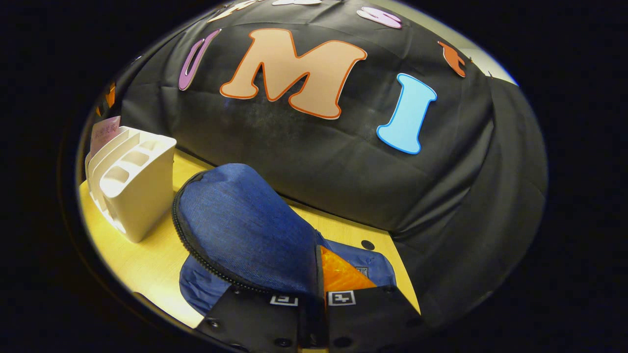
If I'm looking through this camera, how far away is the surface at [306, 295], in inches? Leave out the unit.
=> 2.9
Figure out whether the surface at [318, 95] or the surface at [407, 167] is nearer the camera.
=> surface at [318, 95]
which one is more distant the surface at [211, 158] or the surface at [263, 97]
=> surface at [211, 158]
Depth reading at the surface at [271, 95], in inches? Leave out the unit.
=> 14.5
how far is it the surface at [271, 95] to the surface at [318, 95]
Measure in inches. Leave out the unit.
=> 5.1
